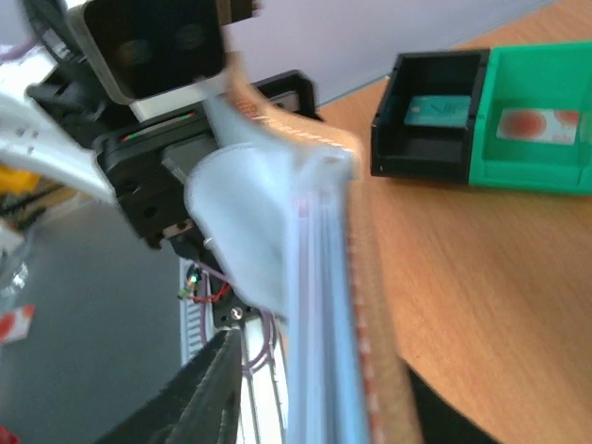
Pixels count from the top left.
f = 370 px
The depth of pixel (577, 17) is 548mm.
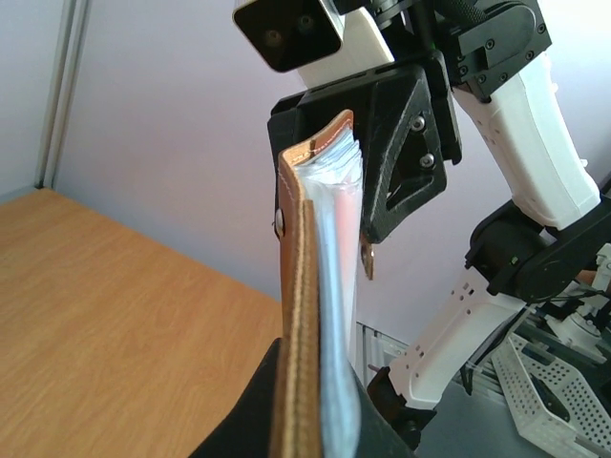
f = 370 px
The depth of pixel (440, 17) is 242mm.
